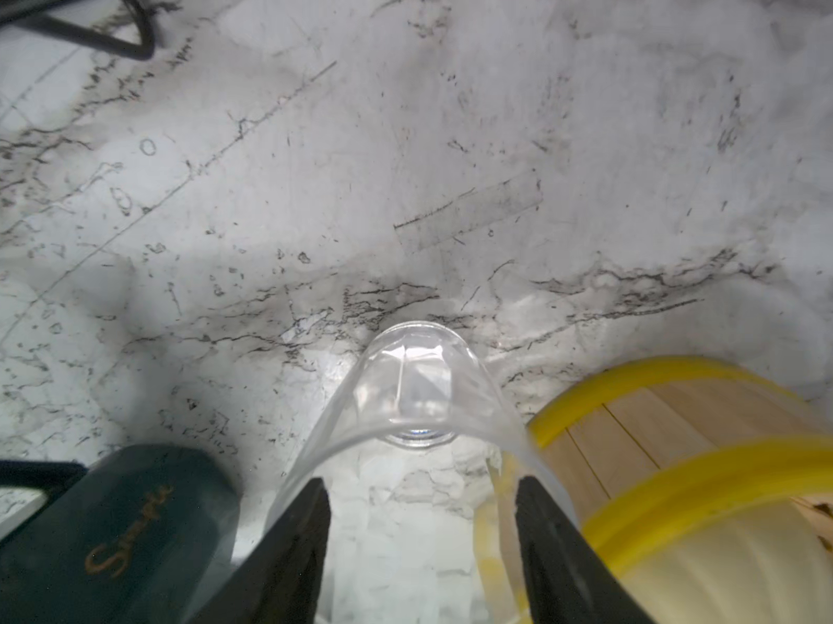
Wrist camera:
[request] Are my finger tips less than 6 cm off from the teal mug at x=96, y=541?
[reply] No.
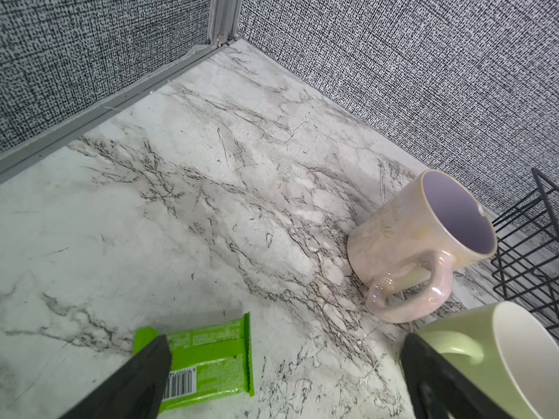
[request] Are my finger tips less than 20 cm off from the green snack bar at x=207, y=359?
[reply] Yes.
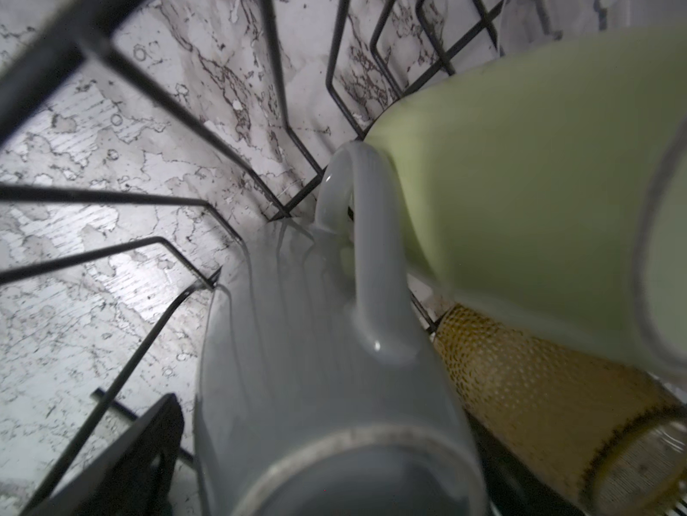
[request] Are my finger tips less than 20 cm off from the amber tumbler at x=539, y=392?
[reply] Yes.
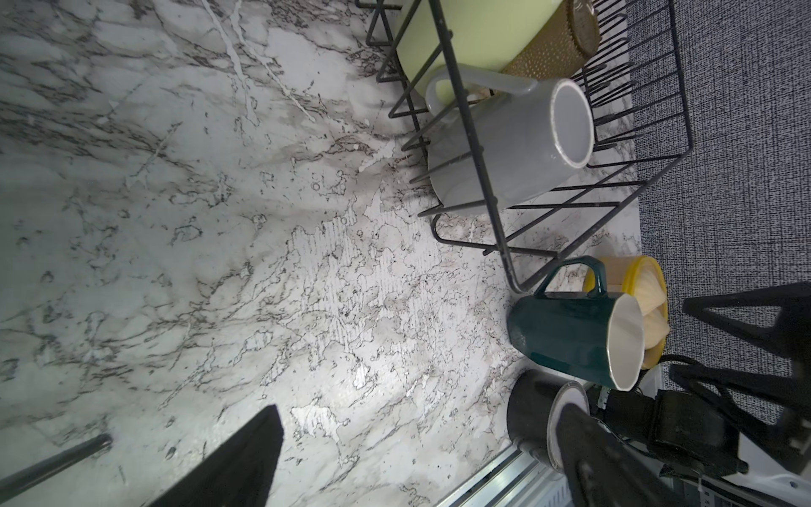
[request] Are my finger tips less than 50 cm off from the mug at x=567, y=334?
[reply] Yes.
